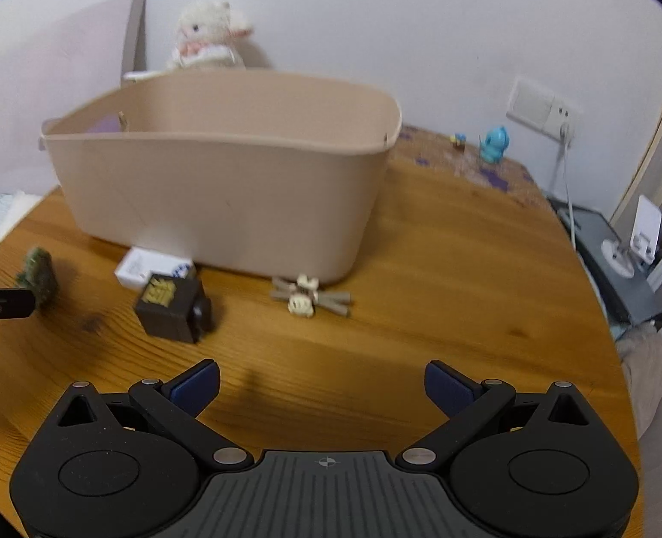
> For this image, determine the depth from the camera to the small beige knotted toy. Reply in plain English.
The camera is 0.23 m from the small beige knotted toy.
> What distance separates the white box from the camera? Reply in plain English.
Somewhere near 0.23 m.
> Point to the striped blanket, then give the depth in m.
I can't spot any striped blanket.
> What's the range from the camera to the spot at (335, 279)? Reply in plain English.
Roughly 0.24 m from the viewpoint.
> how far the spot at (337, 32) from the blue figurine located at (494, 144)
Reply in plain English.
Just about 0.36 m.
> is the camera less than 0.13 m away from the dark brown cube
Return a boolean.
false
